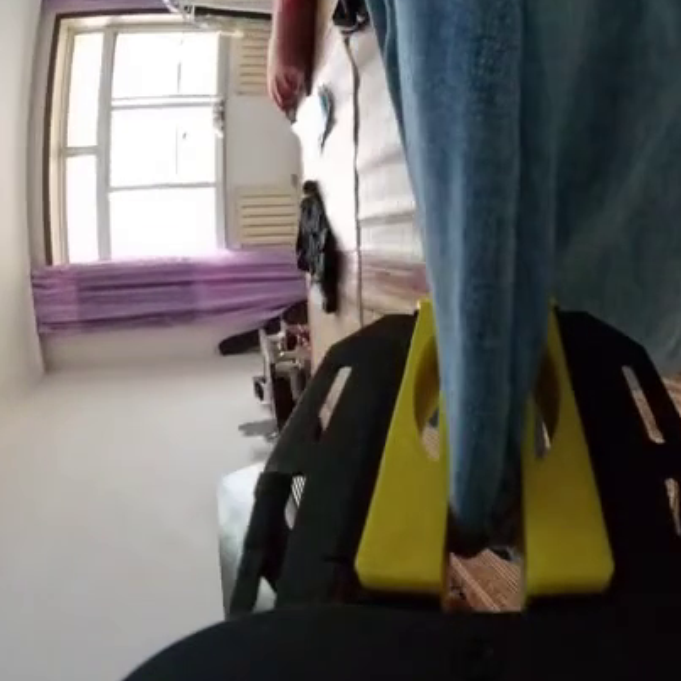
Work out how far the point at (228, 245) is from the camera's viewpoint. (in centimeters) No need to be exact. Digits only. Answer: 436
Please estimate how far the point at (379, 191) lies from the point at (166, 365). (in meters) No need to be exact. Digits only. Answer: 3.65
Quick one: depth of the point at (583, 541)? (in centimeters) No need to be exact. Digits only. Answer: 6
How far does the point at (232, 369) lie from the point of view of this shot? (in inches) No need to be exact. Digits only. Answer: 167
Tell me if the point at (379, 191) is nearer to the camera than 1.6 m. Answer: yes
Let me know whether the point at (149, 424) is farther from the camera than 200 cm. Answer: yes
